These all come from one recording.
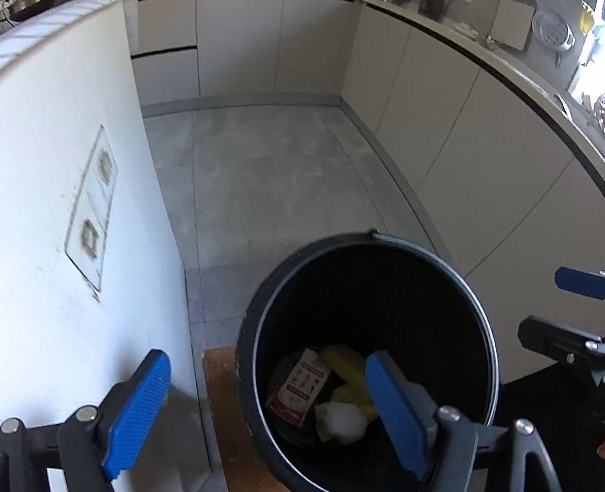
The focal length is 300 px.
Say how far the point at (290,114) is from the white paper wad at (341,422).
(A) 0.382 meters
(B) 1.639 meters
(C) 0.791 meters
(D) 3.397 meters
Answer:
B
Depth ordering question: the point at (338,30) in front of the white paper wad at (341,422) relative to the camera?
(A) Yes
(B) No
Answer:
B
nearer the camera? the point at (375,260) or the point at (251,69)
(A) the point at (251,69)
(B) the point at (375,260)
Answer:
B
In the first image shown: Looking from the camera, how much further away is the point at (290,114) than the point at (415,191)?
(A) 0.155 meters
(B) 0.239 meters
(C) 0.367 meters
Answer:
C
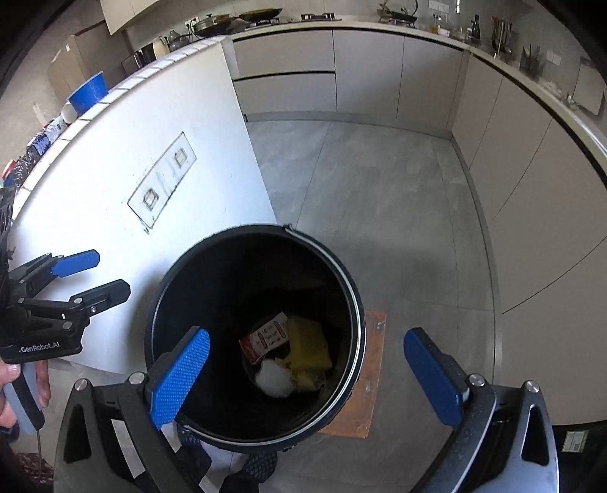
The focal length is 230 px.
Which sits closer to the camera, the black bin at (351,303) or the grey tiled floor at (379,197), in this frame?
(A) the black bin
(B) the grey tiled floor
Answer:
A
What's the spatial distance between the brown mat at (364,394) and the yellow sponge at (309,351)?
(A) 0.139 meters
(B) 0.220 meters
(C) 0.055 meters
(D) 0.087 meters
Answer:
A
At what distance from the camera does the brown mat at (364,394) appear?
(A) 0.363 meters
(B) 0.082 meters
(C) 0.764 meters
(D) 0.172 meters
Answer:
A
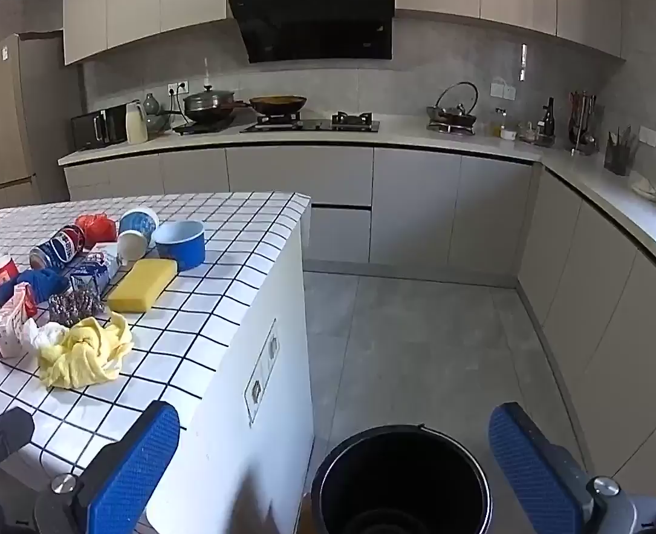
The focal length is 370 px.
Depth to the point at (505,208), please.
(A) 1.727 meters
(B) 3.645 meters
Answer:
A
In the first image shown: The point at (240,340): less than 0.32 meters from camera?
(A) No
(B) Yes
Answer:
B
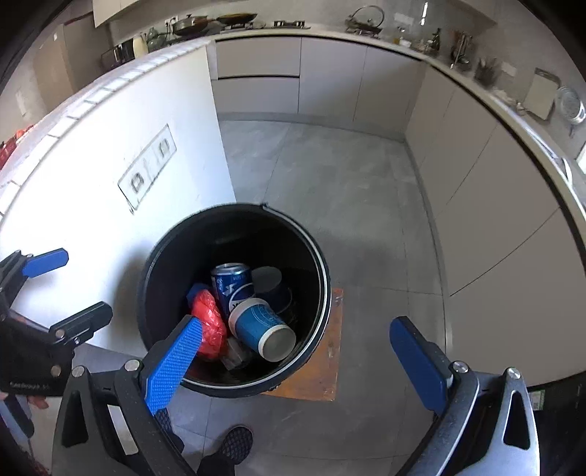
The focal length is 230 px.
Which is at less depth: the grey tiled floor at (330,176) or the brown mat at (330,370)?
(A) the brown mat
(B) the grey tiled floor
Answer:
A
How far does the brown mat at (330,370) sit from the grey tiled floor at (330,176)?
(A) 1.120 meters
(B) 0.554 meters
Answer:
A
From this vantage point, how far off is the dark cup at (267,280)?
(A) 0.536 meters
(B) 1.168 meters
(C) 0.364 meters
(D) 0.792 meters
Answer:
C
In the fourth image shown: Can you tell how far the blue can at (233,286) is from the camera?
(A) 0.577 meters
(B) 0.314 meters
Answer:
B
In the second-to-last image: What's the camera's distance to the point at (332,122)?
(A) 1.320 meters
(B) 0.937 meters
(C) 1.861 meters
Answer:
C
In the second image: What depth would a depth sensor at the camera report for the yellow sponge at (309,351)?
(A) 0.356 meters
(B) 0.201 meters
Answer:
A
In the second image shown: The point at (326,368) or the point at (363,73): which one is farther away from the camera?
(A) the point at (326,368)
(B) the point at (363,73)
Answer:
B
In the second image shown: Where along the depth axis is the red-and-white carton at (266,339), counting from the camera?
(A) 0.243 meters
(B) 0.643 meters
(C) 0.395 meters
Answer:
C
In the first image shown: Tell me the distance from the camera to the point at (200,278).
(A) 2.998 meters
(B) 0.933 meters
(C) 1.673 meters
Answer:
B
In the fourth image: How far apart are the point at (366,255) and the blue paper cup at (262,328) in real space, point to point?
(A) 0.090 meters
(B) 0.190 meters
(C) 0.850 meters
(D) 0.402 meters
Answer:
C
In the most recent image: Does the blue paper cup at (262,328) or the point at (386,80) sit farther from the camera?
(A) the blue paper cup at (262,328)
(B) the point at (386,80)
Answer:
B
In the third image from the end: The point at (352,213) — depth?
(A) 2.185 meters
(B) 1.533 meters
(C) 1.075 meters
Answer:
C
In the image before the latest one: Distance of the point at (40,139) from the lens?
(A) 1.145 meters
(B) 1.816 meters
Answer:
B
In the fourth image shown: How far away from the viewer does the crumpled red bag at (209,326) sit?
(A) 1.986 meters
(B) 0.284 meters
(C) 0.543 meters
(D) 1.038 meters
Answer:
B
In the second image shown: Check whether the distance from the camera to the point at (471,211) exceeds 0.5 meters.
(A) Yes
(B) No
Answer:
A
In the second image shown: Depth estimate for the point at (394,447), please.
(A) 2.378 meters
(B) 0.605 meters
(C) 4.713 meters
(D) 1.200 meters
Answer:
B
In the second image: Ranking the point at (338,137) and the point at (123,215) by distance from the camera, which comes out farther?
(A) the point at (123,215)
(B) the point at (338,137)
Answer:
B
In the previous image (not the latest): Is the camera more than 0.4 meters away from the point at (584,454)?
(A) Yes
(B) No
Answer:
A
